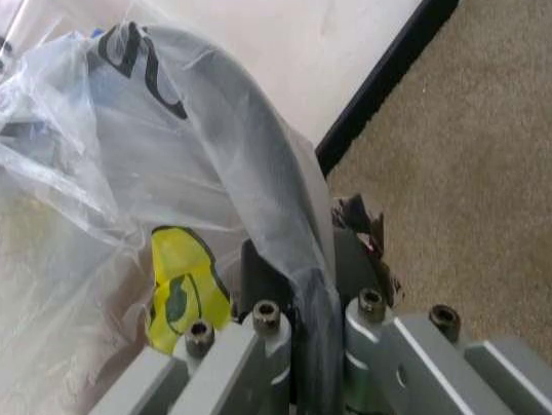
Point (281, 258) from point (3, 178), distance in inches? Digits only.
5.4
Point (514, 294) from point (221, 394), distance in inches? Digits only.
16.1
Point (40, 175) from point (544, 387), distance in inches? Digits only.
7.1
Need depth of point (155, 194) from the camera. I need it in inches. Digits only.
5.7
